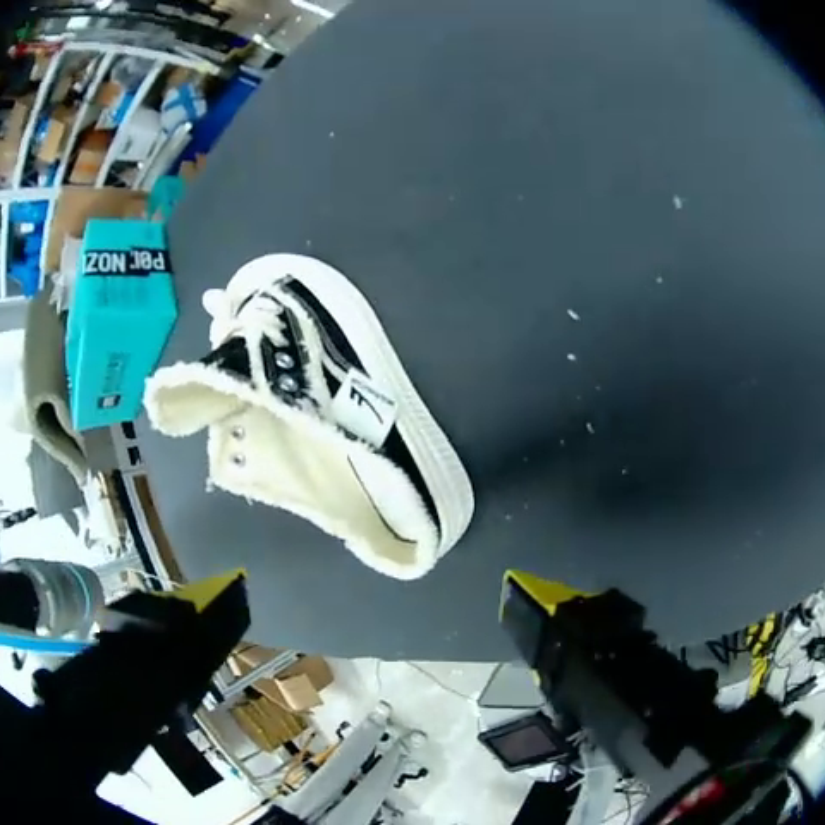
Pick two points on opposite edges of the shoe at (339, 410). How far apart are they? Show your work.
Real size: about 13.2 cm
Opposite edges: (246, 499), (397, 356)
Size in pixels = sqrt((397 - 246)^2 + (499 - 356)^2) = 208 px
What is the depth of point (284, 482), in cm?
22.5
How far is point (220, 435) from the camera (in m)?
0.216
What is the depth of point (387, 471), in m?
0.186
